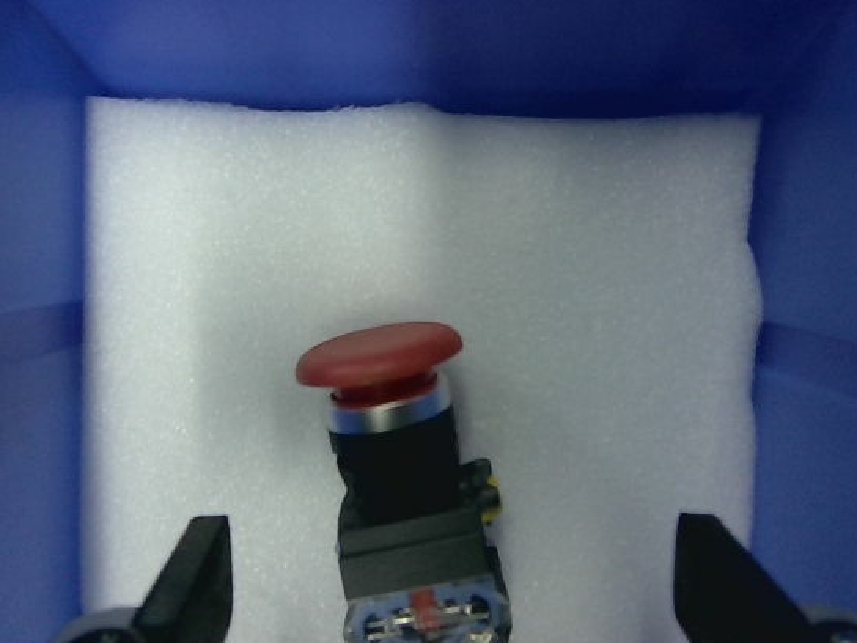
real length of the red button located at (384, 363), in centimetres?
Estimated 3.6 centimetres.
